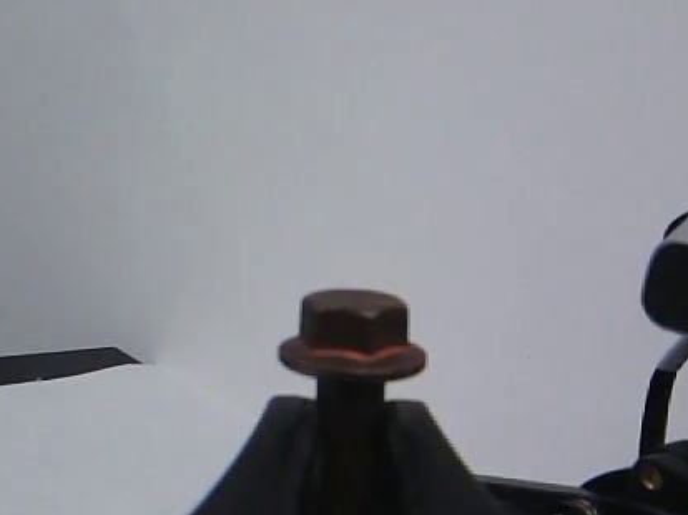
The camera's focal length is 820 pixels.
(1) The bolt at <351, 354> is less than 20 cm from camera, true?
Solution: yep
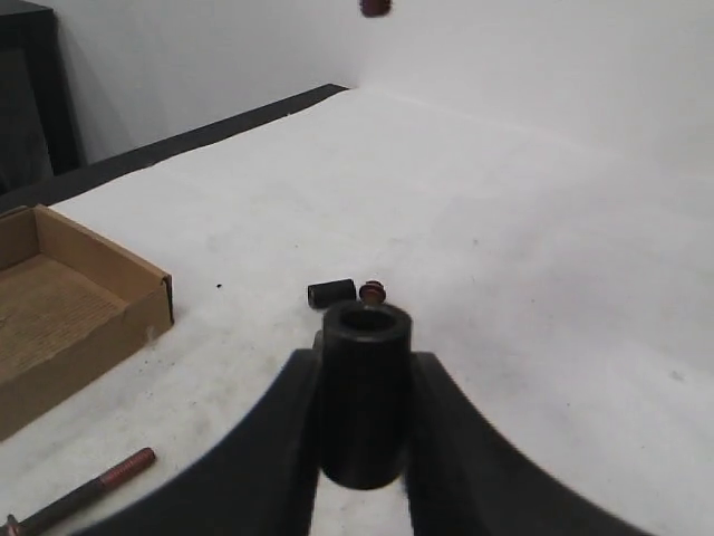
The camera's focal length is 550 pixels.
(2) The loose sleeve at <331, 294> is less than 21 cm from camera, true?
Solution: nope
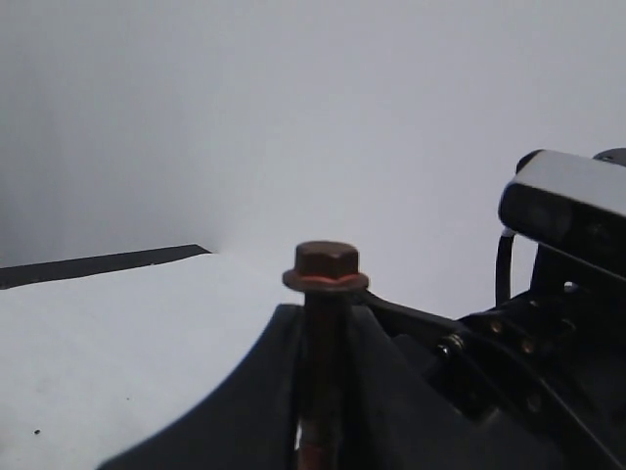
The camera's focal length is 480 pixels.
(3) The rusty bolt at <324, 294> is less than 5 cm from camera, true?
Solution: nope
